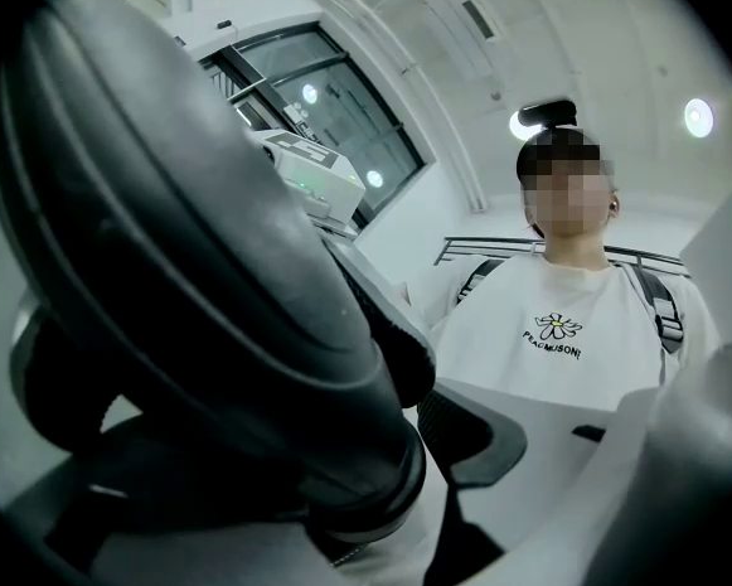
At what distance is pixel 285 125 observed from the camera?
1992 millimetres

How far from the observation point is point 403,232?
3.175 m

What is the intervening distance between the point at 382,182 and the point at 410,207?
717 millimetres

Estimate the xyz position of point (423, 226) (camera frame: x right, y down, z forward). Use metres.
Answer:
(1.089, -1.250, 3.385)

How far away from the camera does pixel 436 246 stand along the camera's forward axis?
3660mm

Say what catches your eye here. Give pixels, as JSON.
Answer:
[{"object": "fat black handle", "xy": [190, 258]}]

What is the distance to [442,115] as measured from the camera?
101.88 inches

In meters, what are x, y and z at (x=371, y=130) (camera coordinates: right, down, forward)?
(0.101, -2.944, 2.815)

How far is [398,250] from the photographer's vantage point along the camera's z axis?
10.479ft

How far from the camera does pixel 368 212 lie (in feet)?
9.966

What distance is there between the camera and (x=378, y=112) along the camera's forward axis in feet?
9.088

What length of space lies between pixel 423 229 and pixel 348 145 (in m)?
2.011

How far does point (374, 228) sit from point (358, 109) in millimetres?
2306

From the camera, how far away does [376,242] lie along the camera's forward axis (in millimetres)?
2932
